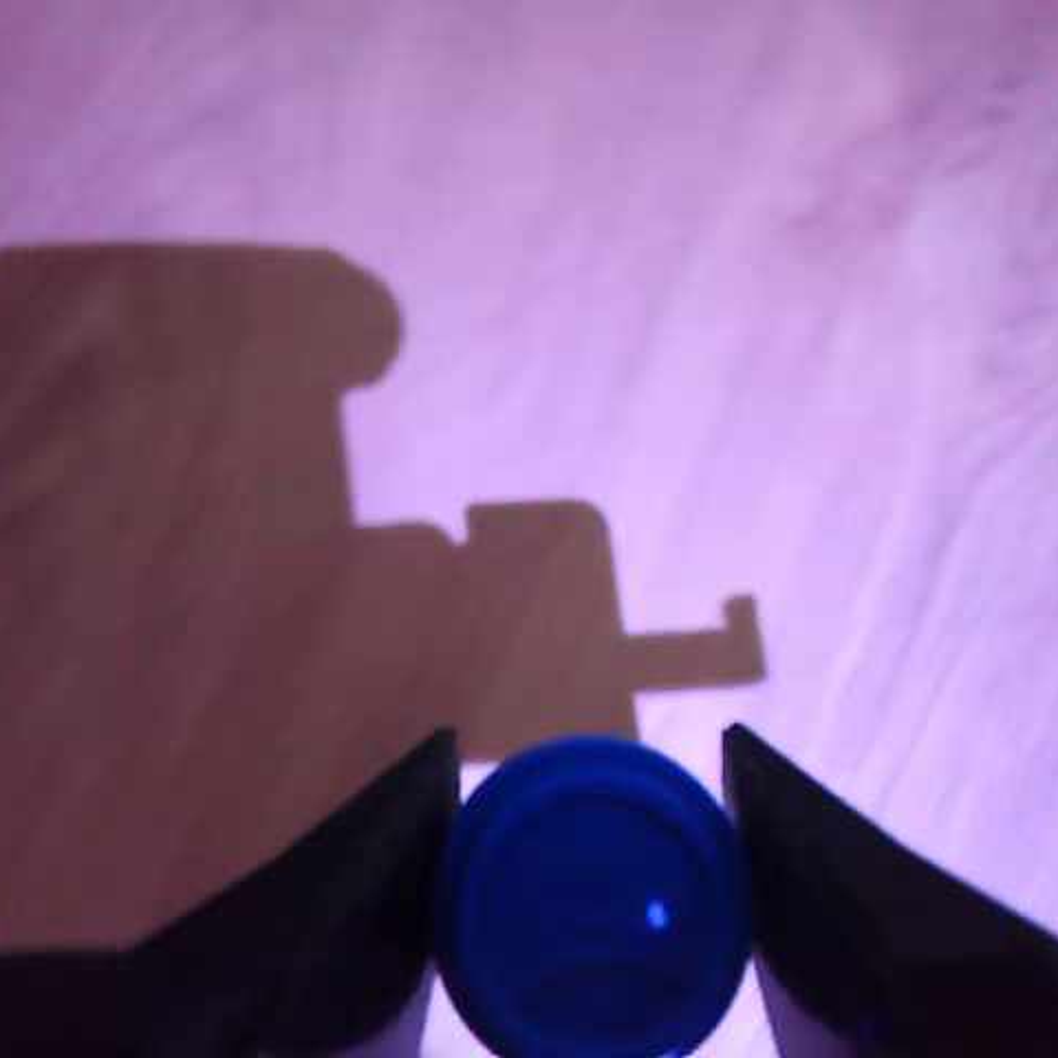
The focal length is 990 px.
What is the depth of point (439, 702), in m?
0.214
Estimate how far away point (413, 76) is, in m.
0.229
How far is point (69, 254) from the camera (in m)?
0.216
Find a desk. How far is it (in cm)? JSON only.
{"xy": [893, 333], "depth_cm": 23.6}
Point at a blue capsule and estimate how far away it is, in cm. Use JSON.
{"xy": [596, 891], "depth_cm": 10.0}
